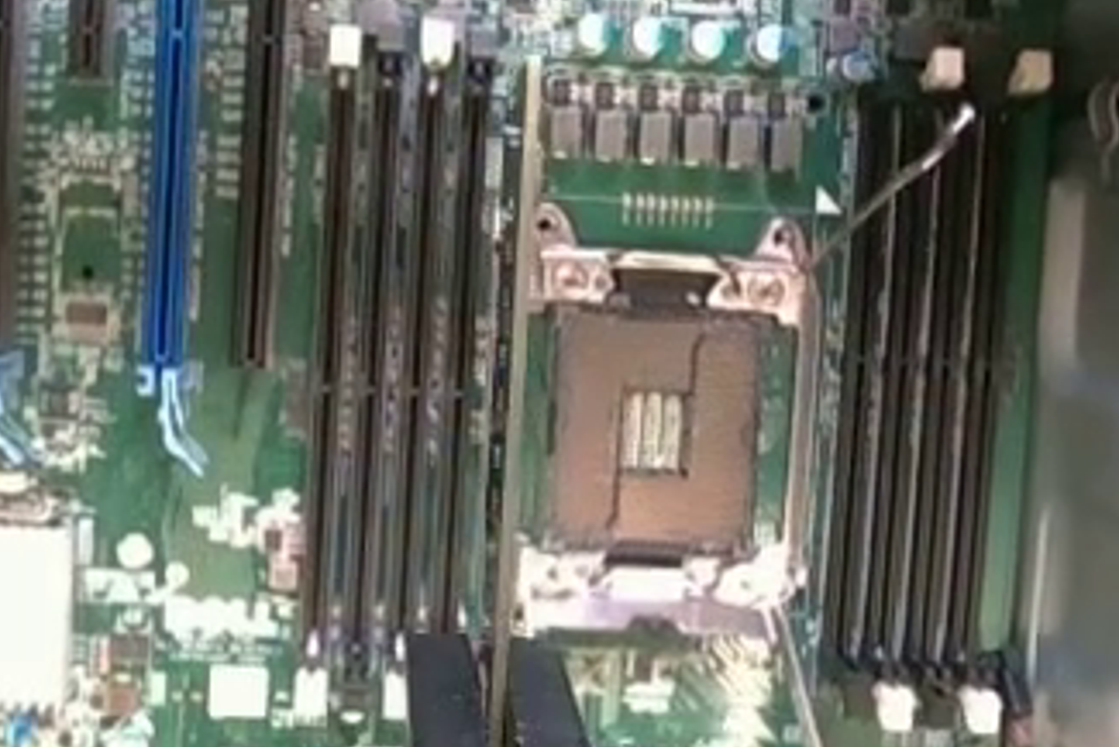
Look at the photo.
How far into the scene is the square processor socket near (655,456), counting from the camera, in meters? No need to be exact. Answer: approximately 0.32 m
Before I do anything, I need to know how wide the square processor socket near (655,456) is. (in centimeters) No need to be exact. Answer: approximately 5 cm
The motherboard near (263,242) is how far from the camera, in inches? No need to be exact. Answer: approximately 12 in
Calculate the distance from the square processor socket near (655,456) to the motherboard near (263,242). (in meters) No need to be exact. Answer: approximately 0.10 m
